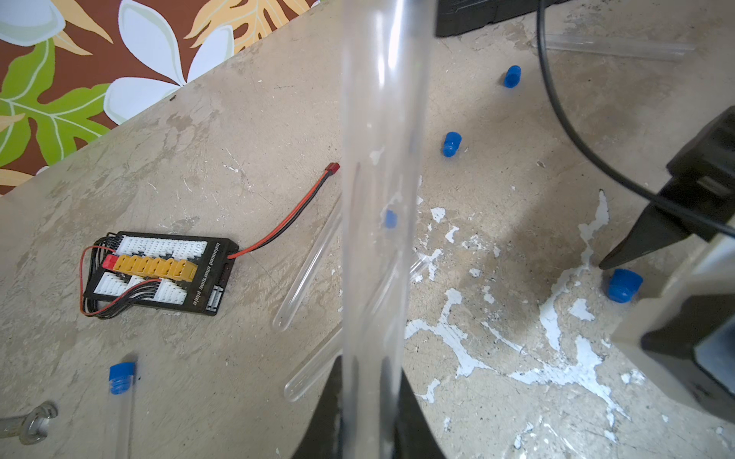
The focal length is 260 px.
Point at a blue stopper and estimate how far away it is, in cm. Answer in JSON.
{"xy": [626, 281], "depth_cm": 18.5}
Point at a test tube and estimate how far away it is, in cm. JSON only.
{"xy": [317, 365], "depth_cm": 20.7}
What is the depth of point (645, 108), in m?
0.259
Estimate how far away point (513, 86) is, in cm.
29.7
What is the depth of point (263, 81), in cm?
38.1
